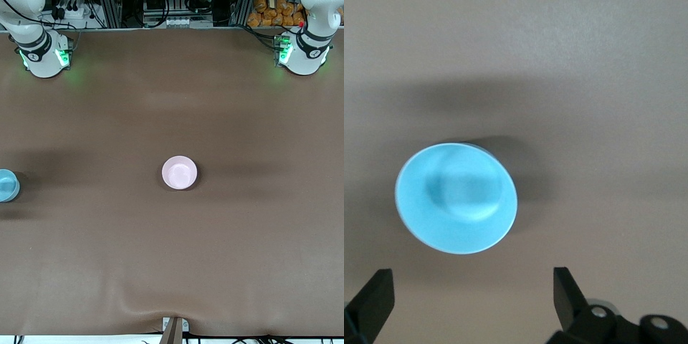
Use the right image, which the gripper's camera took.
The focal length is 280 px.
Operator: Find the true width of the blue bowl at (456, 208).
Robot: 11.8 centimetres
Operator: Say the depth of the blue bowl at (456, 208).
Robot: 31.5 centimetres
